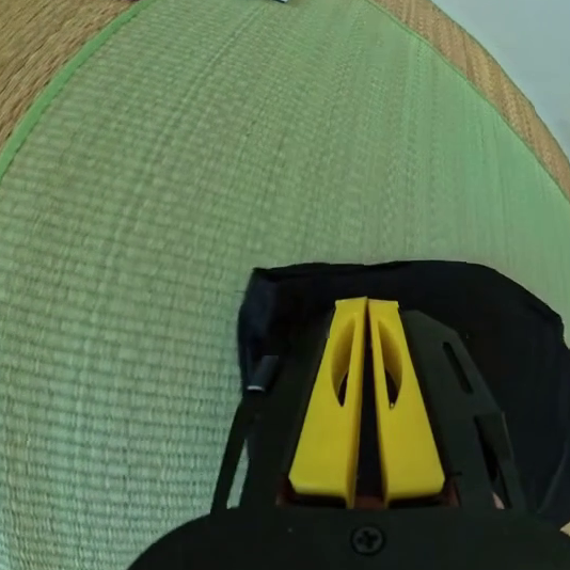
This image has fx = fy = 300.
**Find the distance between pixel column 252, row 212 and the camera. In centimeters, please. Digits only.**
24.3

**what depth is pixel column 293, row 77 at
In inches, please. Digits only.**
11.6

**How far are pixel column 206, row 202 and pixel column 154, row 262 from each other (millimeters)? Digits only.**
60

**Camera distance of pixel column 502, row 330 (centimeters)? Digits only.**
30.7

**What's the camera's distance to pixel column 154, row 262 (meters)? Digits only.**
0.205

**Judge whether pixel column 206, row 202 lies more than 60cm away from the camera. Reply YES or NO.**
NO

